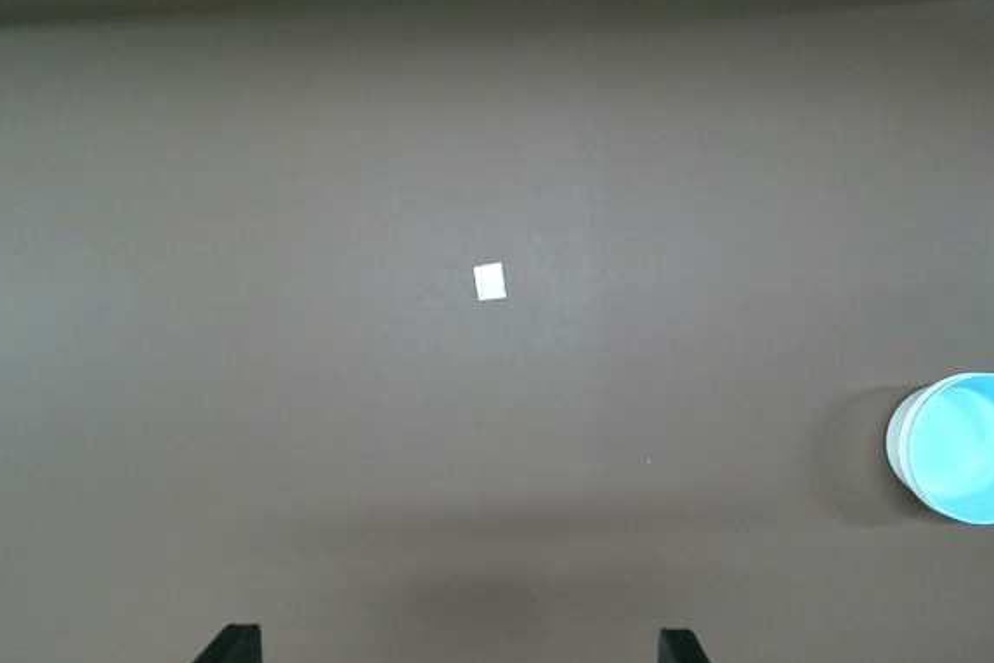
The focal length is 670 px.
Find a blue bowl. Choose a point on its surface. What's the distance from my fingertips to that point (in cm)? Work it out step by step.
Where the fingertips would meet: at (462, 641), depth ≈ 16.4 cm
Blue bowl: at (975, 448), depth ≈ 57.0 cm
Ahead = object depth - fingertip depth = 57.0 - 16.4 = 40.6 cm
Right of the fingertips ≈ 41.3 cm
Down from the fingertips ≈ -1.0 cm
Distance = √(ahead² + right² + down²) = √(40.6² + 41.3² + (-1.0)²) = 57.9 cm
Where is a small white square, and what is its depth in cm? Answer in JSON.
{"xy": [488, 282], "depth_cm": 58.8}
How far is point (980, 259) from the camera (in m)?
0.57
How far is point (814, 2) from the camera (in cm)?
57.0
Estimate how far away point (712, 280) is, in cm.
58.1
